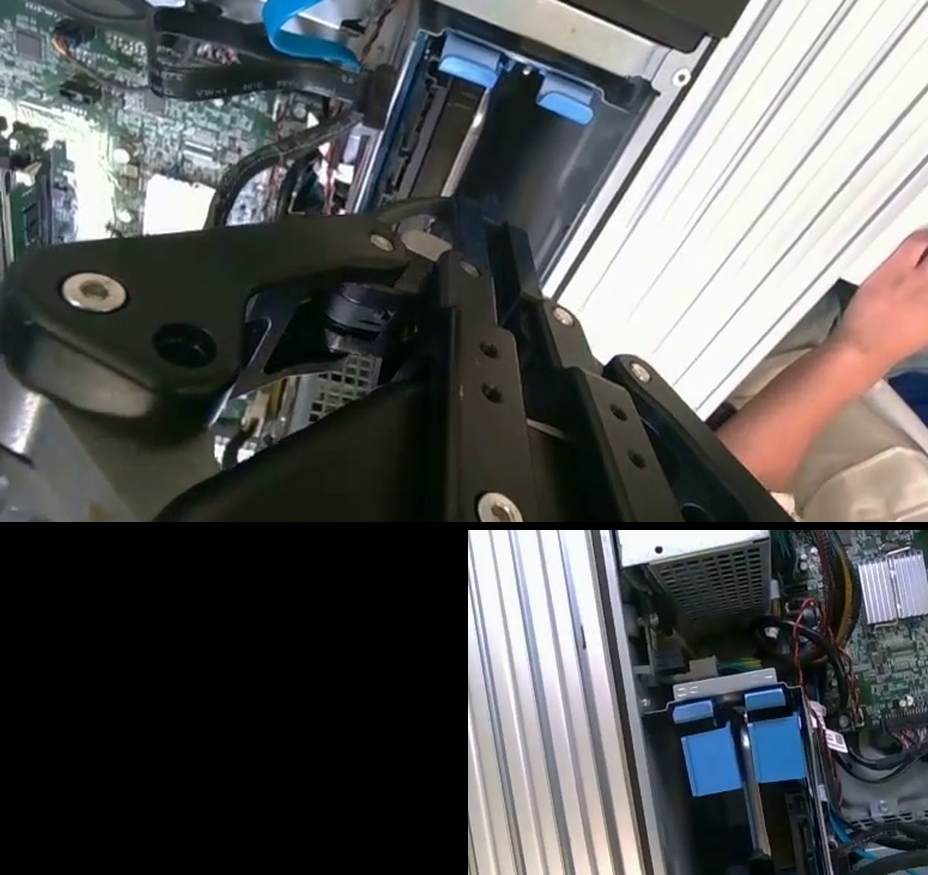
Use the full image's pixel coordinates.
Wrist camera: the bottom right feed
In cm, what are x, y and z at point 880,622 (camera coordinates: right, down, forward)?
(12.5, -5.4, 32.3)

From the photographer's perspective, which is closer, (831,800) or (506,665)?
(831,800)

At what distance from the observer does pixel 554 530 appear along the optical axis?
0.392 m

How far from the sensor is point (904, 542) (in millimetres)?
326

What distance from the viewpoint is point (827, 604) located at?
27.1 cm

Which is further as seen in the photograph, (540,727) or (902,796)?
(540,727)

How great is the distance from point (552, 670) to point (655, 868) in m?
0.233

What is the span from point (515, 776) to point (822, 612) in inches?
10.26

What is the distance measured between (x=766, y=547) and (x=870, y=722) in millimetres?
166

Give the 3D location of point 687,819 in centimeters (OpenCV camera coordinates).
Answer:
(-0.5, 6.2, 25.0)

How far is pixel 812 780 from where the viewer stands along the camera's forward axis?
0.197 m

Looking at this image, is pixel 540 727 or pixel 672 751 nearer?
pixel 672 751

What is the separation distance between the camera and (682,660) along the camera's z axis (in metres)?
0.220

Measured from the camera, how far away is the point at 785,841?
7.73 inches

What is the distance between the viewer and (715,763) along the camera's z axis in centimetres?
19.8

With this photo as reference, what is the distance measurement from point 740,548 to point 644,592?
0.052 meters

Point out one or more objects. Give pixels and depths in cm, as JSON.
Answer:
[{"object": "disk", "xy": [710, 763], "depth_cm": 19.8}]

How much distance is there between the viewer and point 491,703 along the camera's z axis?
1.256 feet
